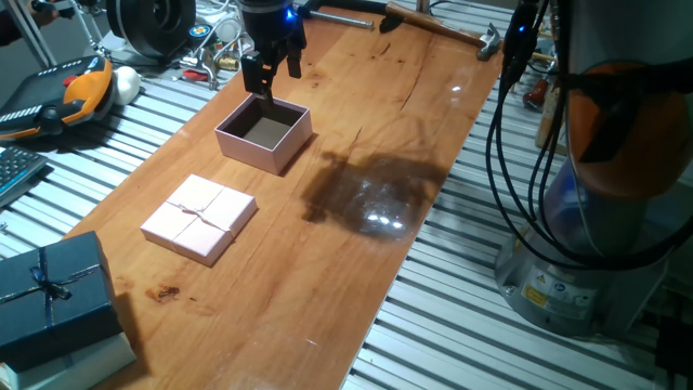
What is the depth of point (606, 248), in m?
0.652
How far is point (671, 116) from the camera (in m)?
0.467
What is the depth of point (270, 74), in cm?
76.9
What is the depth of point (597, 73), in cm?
48.2
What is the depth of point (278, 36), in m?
0.730
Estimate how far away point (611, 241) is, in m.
0.650
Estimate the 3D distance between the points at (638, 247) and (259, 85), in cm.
57.7
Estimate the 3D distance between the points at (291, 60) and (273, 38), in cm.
11.5
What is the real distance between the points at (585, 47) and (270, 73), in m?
0.453
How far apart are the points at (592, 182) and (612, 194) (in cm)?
2.2
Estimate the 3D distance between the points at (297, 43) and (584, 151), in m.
0.509
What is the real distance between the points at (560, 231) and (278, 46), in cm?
49.3
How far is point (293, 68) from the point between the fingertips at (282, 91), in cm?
4.7
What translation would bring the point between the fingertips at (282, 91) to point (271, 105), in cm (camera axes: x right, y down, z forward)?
-1.3, 3.0, -3.7
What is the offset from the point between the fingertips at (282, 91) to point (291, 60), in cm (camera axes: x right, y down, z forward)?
1.7, -5.3, -0.1
